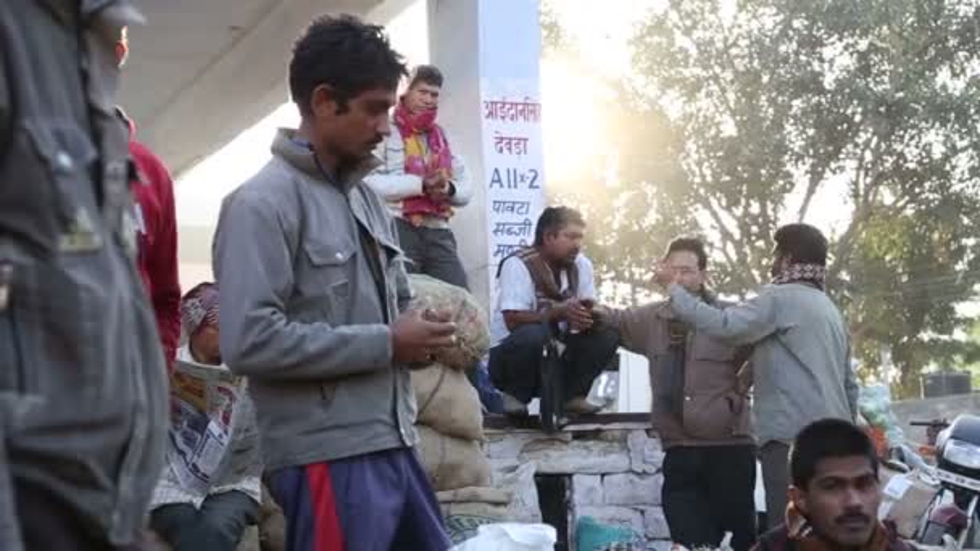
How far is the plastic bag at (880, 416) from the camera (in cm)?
968.8
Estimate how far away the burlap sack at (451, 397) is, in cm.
611.3
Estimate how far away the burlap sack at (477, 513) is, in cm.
591.0
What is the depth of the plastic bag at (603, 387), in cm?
835.2
